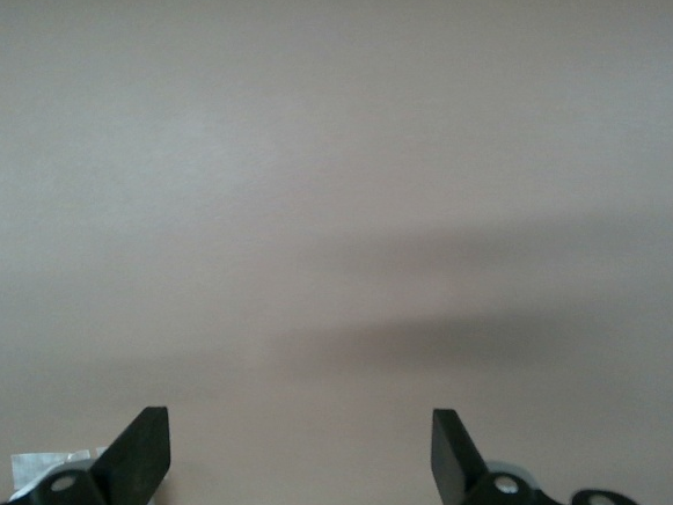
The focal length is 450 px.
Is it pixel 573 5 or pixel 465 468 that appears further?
pixel 573 5

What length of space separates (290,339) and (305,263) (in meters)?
0.06

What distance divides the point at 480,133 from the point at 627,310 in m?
0.17

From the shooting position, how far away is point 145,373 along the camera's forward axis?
1.161 feet

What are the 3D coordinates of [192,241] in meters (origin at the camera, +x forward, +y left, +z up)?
(0.339, 0.109, 0.008)

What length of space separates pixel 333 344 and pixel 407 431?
0.299ft

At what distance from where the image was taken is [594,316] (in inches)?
13.13

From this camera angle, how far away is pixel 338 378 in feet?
1.14

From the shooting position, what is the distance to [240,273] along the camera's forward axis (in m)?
0.34

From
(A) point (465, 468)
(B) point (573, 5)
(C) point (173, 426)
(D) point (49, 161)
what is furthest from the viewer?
(C) point (173, 426)

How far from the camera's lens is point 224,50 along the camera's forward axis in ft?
1.05

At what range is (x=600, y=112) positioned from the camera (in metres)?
0.32

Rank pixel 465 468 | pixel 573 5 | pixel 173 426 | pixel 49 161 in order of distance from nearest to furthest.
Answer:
pixel 465 468
pixel 573 5
pixel 49 161
pixel 173 426

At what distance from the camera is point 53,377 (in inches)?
14.08

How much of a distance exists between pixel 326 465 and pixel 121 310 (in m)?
0.20

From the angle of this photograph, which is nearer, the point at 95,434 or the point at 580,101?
the point at 580,101

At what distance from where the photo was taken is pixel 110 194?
33.7 centimetres

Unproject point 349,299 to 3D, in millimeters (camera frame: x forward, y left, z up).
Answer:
(339, -10, -36)

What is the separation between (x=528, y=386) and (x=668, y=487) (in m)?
0.14

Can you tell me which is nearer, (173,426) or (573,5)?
(573,5)

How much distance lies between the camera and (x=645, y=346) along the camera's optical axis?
335 millimetres

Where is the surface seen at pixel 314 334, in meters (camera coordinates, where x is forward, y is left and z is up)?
(0.344, 0.017, -0.063)

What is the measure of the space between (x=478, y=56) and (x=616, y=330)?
22.6 cm
